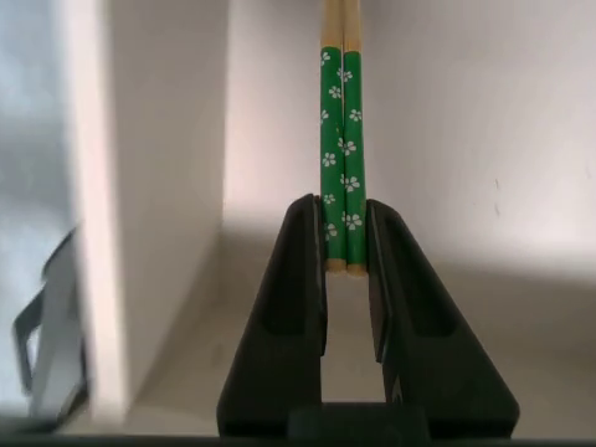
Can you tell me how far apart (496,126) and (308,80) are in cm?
12.9

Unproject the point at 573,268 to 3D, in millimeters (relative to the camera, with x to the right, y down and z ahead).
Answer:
(199, 33, 287)

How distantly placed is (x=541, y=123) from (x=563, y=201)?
57mm

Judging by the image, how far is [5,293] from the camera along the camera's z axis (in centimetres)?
89.6

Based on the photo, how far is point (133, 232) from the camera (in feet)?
0.646

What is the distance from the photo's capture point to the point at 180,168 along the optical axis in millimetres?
236

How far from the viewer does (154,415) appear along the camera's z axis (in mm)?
226

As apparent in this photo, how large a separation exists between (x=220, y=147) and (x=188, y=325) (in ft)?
0.413

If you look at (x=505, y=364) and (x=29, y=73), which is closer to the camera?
(x=505, y=364)

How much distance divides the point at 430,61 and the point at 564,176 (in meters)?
0.120

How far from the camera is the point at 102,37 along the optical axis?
15.4 cm

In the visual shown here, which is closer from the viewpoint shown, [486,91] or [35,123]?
[486,91]

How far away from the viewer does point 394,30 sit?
25.9 cm

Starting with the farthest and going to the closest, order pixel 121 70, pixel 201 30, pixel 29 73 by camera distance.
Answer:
pixel 29 73
pixel 201 30
pixel 121 70

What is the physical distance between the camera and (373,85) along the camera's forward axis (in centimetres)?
27.1

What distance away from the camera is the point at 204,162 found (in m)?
0.267

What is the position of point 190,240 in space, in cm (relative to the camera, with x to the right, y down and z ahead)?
(-6.9, 1.1, 26.8)

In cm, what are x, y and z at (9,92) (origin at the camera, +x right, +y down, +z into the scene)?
(-49.4, -22.5, 71.3)

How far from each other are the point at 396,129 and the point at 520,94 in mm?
81

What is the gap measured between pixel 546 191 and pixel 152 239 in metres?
0.256

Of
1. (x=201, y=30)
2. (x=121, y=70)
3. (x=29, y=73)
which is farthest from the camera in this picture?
(x=29, y=73)

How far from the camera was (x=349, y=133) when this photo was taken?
13.6 cm

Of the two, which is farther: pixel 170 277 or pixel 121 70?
pixel 170 277
